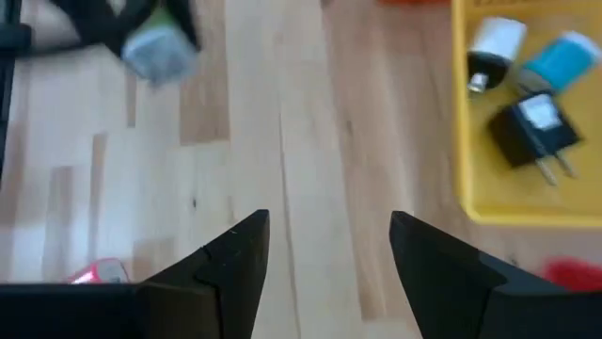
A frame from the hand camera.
What lateral offset separates the black adapter seen at (531, 127) from the gripper's fingertips?
[A] right by 12.5 cm [B] left by 12.5 cm
[A]
How far laterally do the gripper fingers have to travel to be aligned with the yellow basket seen at (463, 141)?
[A] left by 7.8 cm [B] right by 7.8 cm
[B]
Is the black adapter seen at (531, 127) beyond where the jaws end up after a 4.4 cm advance along their pointing direction?
[A] Yes [B] No
[A]
